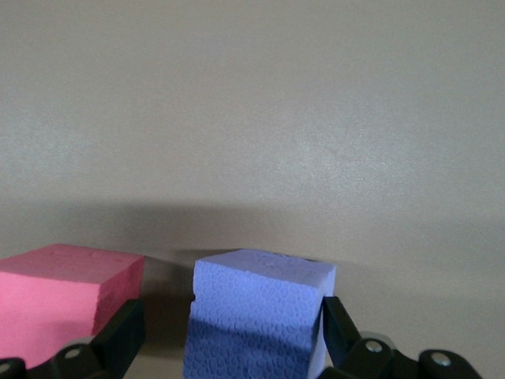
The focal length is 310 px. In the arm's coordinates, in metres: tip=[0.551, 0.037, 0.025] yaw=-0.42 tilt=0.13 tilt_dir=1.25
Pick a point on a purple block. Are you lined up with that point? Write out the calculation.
Purple block: pixel (255, 327)
Where the gripper would land: (234, 301)
Error right in the picture ≈ 0.012 m
Error up in the picture ≈ -0.001 m
Picture right, in the arm's axes = (cos(yaw), sin(yaw)) = (cos(-0.42), sin(-0.42)) = (0.913, -0.408)
Picture up, in the arm's axes = (-sin(yaw), cos(yaw)) = (0.408, 0.913)
Move = error right · picture right + error up · picture up = 0.012 · (0.913, -0.408) + (-0.001) · (0.408, 0.913) = (0.011, -0.006) m
New position = tip + move = (0.551, 0.037) + (0.011, -0.006) = (0.562, 0.031) m
Length of the move = √(0.011² + (-0.006)²) = 0.013 m
Lined up (within 0.02 m)? 0.013 < 0.02, so yes
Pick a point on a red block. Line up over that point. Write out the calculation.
Red block: pixel (61, 291)
Where the gripper would land: (234, 301)
Error right in the picture ≈ -0.075 m
Error up in the picture ≈ 0.016 m
Picture right, in the arm's axes = (cos(yaw), sin(yaw)) = (cos(-0.42), sin(-0.42)) = (0.913, -0.408)
Picture up, in the arm's axes = (-sin(yaw), cos(yaw)) = (0.408, 0.913)
Move = error right · picture right + error up · picture up = -0.075 · (0.913, -0.408) + 0.016 · (0.408, 0.913) = (-0.062, 0.045) m
New position = tip + move = (0.551, 0.037) + (-0.062, 0.045) = (0.489, 0.082) m
Length of the move = √((-0.062)² + 0.045²) = 0.077 m
Lined up already (within 0.02 m)? 0.077 ≥ 0.02, so no
